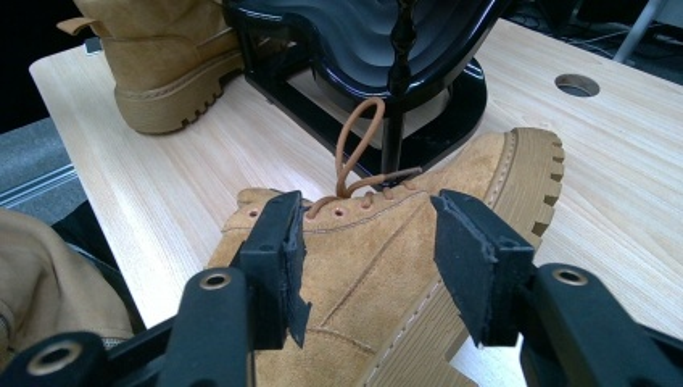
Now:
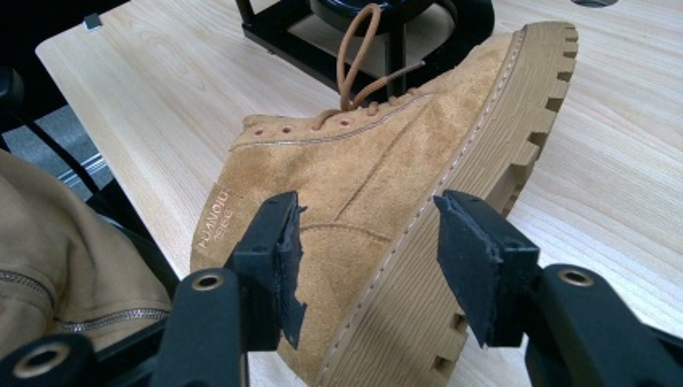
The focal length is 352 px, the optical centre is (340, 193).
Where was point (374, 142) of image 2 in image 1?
[366, 240]
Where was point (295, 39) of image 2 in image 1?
[294, 92]
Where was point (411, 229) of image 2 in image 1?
[396, 343]
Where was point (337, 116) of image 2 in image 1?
[332, 204]
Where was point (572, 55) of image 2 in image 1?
[559, 177]
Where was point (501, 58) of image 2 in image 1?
[493, 167]
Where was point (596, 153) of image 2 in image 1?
[574, 247]
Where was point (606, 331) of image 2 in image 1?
on the gripper
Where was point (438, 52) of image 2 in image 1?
[432, 125]
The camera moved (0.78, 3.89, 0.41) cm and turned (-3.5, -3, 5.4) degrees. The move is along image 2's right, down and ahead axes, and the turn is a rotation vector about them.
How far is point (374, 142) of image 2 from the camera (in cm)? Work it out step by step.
In image 1: (366, 240)
Lens distortion: small
Without the rotation = (366, 240) rotated by (3.5, 3, -5.4) degrees = (388, 215)
Shift in y = 215 - 142 = 73 px
Pixels from centre = 215 - 193 = 22 px
Depth = (focal length · move down - pixels from centre · move ahead) / shift = (352 · 3.89 - 22 · 0.41) / 73 = (1369.28 - 9.02) / 73 = 1360.26 / 73 = 18.6 cm
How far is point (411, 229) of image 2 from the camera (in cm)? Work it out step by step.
In image 1: (396, 343)
Lens distortion: small
Without the rotation = (396, 343) rotated by (3.5, 3, -5.4) degrees = (426, 313)
Shift in y = 313 - 229 = 84 px
Pixels from centre = 313 - 193 = 120 px
Depth = (focal length · move down - pixels from centre · move ahead) / shift = (352 · 3.89 - 120 · 0.41) / 84 = (1369.28 - 49.2) / 84 = 1320.08 / 84 = 15.7 cm
